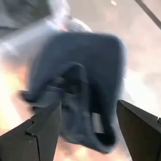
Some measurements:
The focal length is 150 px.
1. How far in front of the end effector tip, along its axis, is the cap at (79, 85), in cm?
Looks like 10.8 centimeters.
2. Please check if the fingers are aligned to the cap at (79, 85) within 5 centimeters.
Yes
